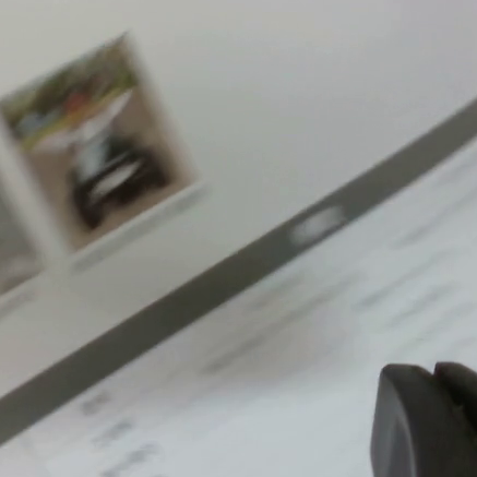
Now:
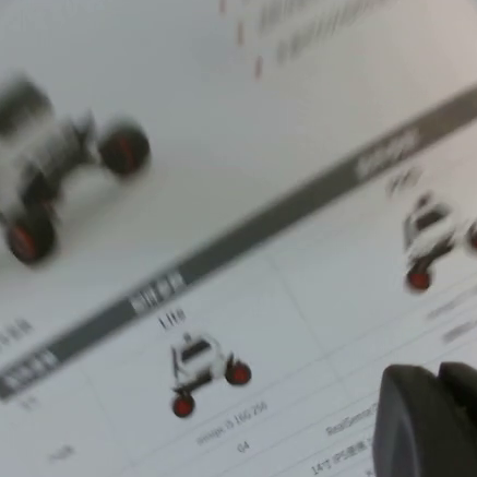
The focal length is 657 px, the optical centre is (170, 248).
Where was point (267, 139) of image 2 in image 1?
[266, 36]
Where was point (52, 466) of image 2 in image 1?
out of view
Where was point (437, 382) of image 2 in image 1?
on the gripper
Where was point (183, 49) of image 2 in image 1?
out of view
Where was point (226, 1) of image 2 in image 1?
out of view
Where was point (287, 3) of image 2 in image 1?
out of view
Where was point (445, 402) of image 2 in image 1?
on the gripper
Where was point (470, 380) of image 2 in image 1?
on the gripper
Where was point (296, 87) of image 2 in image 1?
out of view
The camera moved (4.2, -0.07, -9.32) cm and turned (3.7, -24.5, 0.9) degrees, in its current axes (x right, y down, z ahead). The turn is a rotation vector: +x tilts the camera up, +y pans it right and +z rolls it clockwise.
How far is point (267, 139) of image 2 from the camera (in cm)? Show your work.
In image 1: (266, 36)
Lens distortion: small
Corrected for the turn = (266, 36) rotated by (-3.7, 24.5, -0.9) degrees = (584, 46)
Disparity in x = 584 - 267 = 317 px
Pixels from centre = 584 - 170 = 414 px
Depth = (focal length * move right - pixels from centre * move ahead) / disparity = (657 * 4.2 - 414 * (-9.32)) / 317 = (2759.4 - (-3858.48)) / 317 = 6617.88 / 317 = 20.9 cm
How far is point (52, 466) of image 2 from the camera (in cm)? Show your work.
In image 1: out of view, so can't triangulate
Estimated depth ~ 22.3 cm
